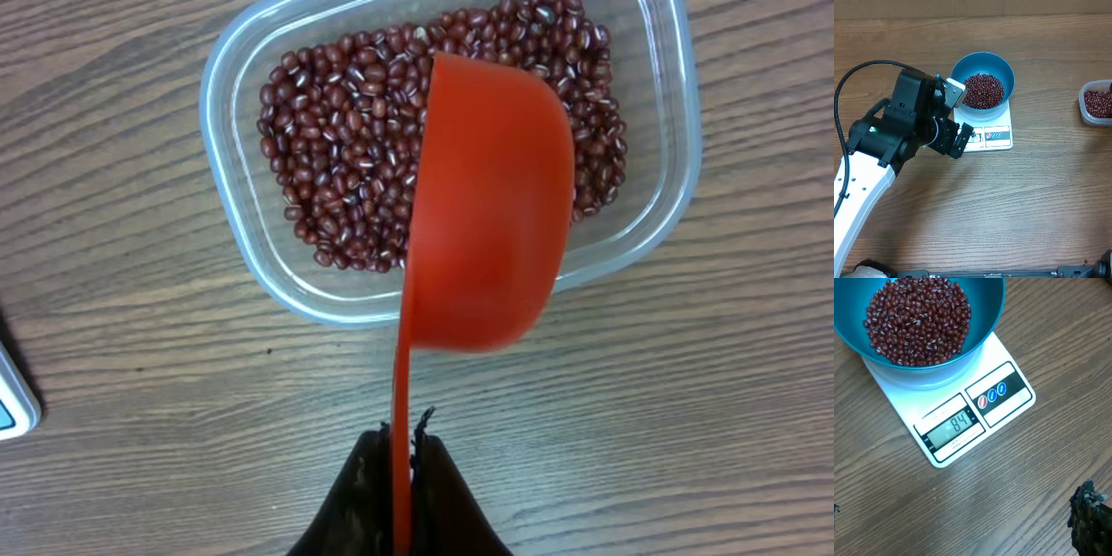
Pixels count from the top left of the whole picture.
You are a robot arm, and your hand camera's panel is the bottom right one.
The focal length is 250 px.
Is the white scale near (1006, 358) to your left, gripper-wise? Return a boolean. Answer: false
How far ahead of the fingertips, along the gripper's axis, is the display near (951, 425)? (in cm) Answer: 18.7 cm
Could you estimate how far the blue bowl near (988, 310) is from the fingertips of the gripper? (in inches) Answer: 8.5 in
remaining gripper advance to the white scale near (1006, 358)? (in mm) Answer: 236 mm
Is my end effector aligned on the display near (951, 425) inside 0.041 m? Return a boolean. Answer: false
